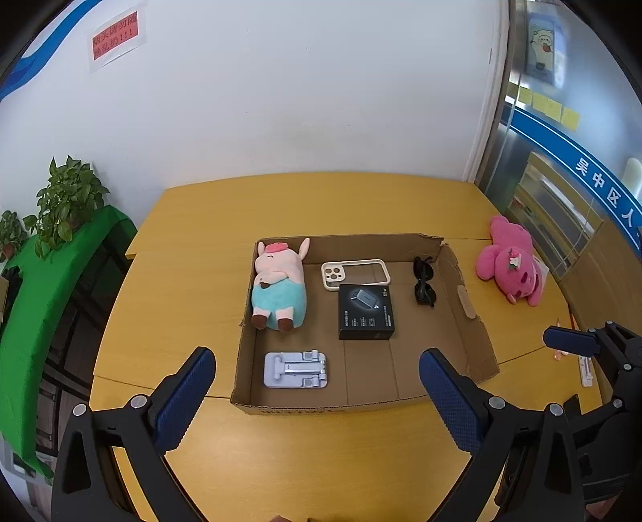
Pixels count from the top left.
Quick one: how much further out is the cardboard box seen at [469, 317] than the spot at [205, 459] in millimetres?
111 mm.
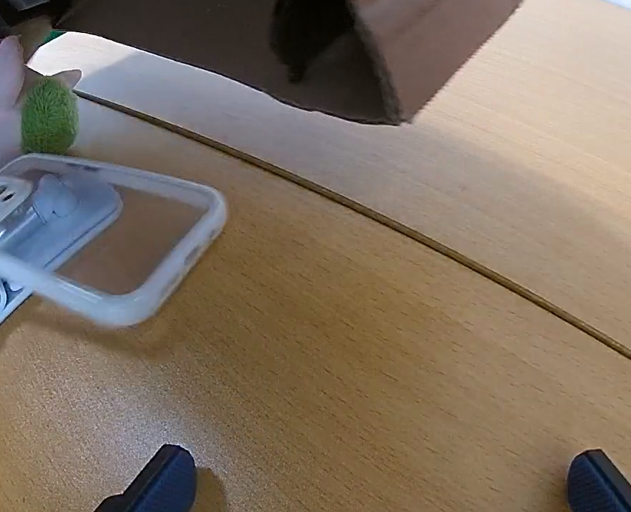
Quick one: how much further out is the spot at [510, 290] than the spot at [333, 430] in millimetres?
24 mm.
